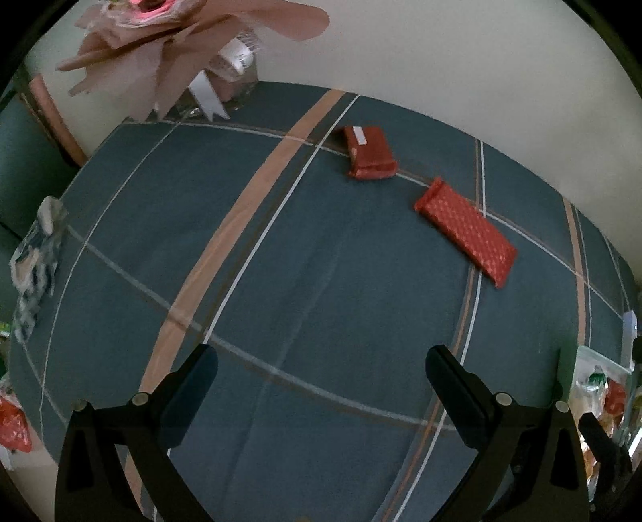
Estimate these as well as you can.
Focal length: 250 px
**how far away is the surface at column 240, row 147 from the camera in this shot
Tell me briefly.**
Around 25.1 centimeters.

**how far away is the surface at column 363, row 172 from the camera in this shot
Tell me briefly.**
Around 22.2 centimeters.

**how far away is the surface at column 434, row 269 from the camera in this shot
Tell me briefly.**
Around 20.0 centimeters.

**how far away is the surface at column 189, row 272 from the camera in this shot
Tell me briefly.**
Around 19.5 centimeters.

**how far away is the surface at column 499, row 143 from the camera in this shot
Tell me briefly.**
Around 26.4 centimeters.

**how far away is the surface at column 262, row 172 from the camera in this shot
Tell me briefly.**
Around 23.6 centimeters.

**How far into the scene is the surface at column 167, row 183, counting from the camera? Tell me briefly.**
About 23.3 centimeters.

